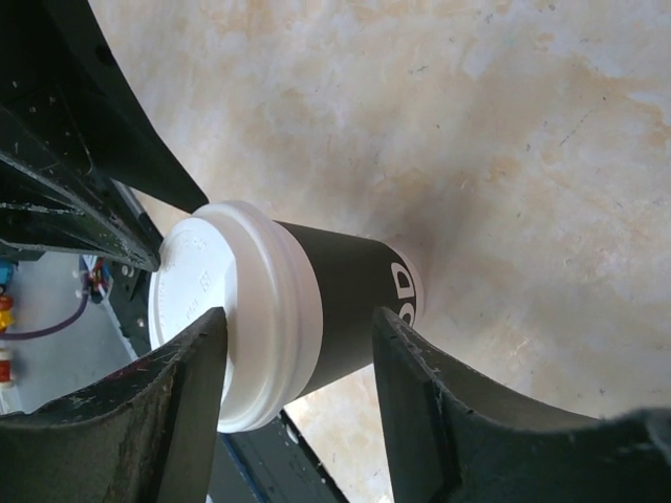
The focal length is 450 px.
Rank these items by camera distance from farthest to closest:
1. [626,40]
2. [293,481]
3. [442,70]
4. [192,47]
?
[192,47]
[293,481]
[442,70]
[626,40]

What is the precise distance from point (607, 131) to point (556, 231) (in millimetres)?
45

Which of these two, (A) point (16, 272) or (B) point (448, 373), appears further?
(A) point (16, 272)

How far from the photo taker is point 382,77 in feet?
0.857

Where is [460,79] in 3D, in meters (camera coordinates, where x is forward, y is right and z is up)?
(0.231, 0.063, 0.087)

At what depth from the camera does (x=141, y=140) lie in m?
0.198

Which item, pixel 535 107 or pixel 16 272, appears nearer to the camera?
pixel 535 107

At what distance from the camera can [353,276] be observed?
0.187 metres

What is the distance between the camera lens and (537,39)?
20.7 centimetres

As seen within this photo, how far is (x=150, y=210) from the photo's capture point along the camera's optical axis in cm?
43.8

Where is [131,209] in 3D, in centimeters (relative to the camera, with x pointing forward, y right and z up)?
(46.3, -21.3, 4.4)

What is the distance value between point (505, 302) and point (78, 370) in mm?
532

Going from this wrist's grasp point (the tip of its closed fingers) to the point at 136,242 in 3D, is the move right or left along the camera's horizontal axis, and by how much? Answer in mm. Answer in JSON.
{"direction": "left", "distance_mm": 69}

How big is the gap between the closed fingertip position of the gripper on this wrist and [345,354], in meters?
0.037

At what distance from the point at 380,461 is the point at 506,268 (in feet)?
0.439

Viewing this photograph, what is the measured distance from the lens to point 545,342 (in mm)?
205

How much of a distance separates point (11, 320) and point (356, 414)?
0.720m

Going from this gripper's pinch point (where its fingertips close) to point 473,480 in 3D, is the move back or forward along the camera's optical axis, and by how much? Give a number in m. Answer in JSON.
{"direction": "back", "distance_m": 0.088}

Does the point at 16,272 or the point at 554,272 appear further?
the point at 16,272

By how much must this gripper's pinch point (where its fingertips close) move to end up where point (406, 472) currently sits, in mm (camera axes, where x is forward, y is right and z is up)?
(-48, 27, -27)

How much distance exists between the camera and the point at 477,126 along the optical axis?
225 mm

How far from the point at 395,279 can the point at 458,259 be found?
37mm

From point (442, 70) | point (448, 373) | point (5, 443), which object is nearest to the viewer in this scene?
point (5, 443)

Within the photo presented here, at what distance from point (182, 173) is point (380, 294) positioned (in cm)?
10.5

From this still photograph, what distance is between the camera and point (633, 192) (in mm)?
184

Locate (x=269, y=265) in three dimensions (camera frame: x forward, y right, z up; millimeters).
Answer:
(150, -22, -5)

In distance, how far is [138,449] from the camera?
6.6 centimetres
